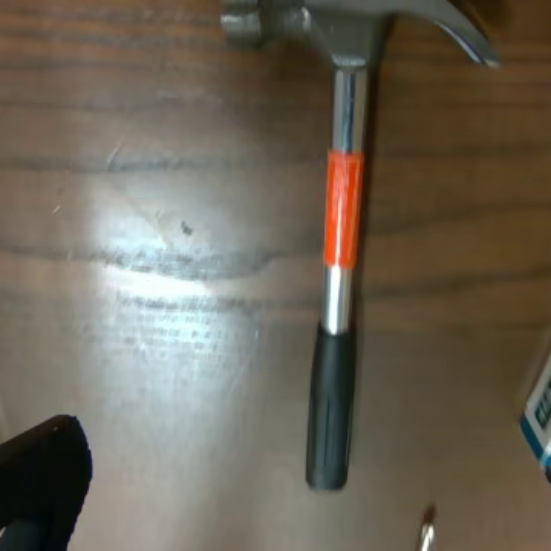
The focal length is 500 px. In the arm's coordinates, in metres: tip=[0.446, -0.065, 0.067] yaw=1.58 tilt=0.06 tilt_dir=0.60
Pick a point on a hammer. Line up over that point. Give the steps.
Hammer: at (342, 25)
Spot straight below the gripper: (305, 272)
Offset right in the image ~ 0.008 m
Offset up in the image ~ 0.073 m
Image right, in the arm's axes = (cos(yaw), sin(yaw)) = (cos(1.58), sin(1.58)) = (-0.009, 1.000)
Image up, in the arm's axes = (-sin(yaw), cos(yaw)) = (-1.000, -0.009)
Move = offset right * image right + offset up * image up = 0.008 * (-0.009, 1.000) + 0.073 * (-1.000, -0.009) = (-0.073, 0.007) m
Target = tip + move = (0.446, -0.065) + (-0.073, 0.007) = (0.373, -0.058) m
Distance to move = sqrt((-0.073)**2 + 0.007**2) = 0.073 m
Lined up to begin with (within 0.02 m)? 0.073 >= 0.02, so no
